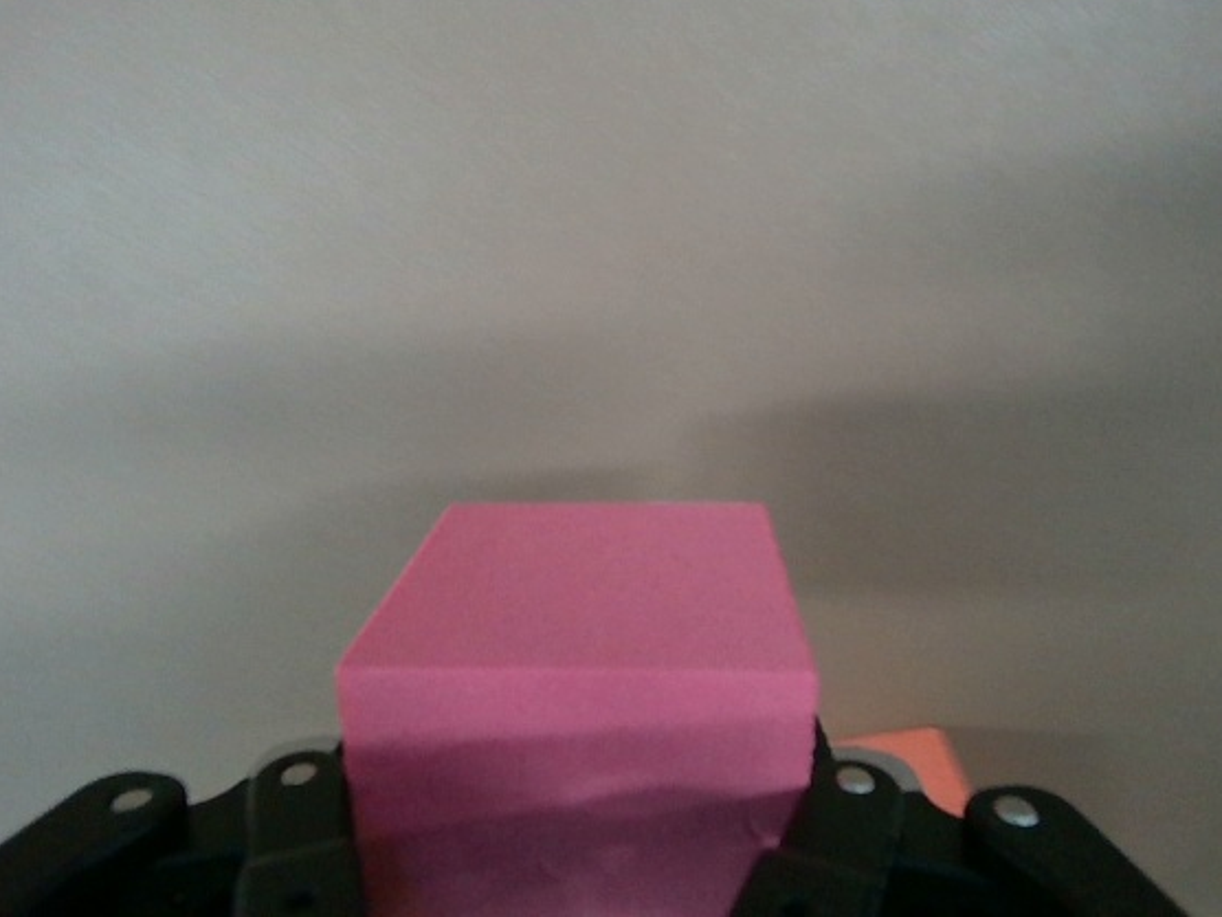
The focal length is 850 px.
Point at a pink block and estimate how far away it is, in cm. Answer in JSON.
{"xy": [581, 685], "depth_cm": 10.7}
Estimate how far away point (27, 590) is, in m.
0.266
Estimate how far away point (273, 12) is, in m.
0.222
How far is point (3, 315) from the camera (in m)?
0.245
